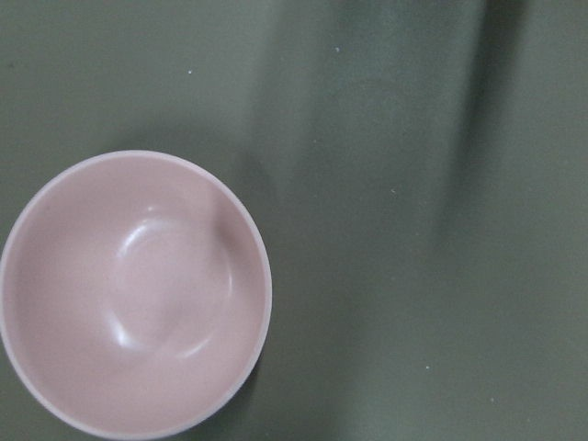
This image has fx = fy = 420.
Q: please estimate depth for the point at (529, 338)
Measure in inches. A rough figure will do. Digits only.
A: 10
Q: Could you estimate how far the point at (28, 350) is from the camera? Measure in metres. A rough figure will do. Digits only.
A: 0.21
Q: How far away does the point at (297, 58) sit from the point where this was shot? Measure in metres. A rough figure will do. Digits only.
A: 0.26
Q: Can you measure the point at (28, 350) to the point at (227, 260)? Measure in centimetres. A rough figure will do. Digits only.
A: 11
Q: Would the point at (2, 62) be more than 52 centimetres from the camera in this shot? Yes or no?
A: no
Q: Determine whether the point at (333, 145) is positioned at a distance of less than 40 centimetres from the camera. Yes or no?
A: yes
